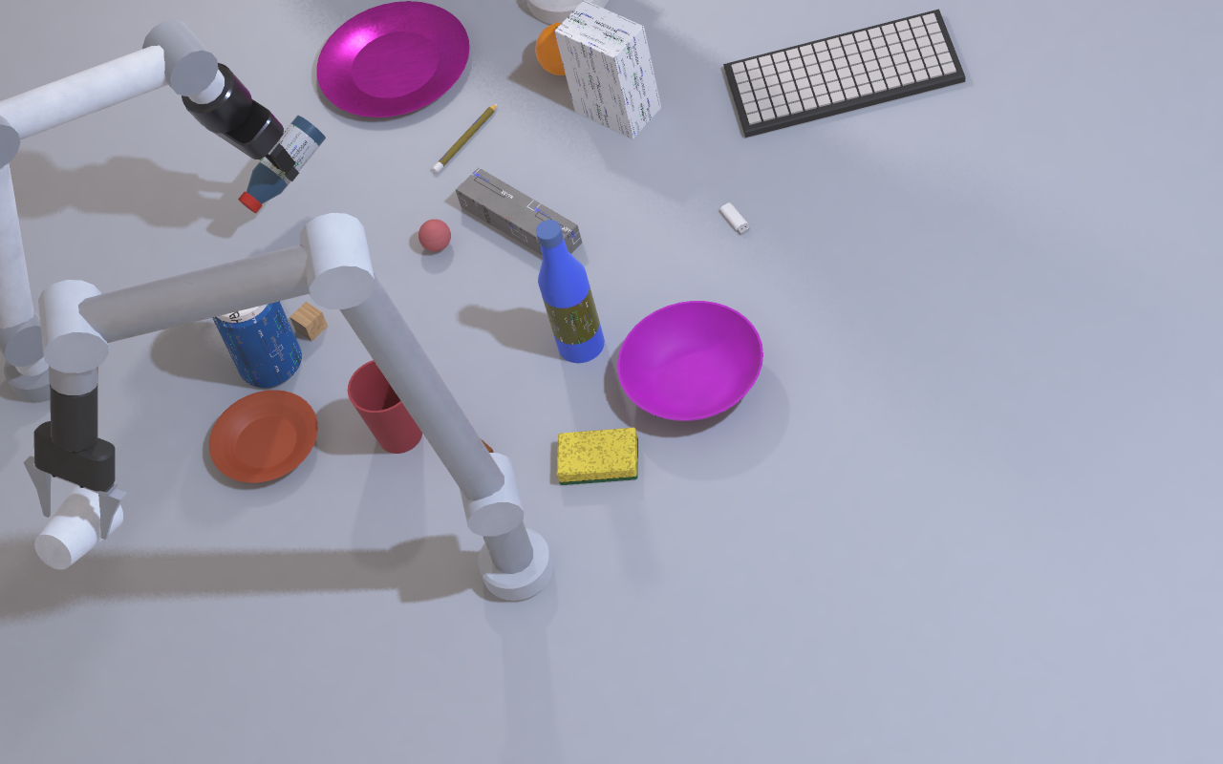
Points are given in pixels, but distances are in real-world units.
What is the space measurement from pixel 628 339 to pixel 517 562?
34.4 centimetres

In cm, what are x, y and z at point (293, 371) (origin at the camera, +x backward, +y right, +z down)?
(-313.6, -40.6, -1.4)

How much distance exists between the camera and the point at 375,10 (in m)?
3.49

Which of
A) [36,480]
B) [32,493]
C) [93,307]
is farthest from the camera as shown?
[32,493]

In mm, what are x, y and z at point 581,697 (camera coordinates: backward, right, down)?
(-2804, -34, 361)

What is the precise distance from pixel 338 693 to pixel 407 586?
157 millimetres

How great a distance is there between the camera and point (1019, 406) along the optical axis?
293.9 cm

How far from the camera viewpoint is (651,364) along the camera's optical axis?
305.1cm

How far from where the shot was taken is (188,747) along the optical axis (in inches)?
112.20

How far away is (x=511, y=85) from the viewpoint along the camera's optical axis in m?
3.38

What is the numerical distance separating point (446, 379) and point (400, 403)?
15.5 cm

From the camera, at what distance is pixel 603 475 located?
2.96 m

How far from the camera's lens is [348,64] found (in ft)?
11.31

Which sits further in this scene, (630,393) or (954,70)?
(954,70)

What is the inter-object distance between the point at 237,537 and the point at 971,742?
935mm

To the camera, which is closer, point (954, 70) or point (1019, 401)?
point (1019, 401)

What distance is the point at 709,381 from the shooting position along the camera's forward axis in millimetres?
3029
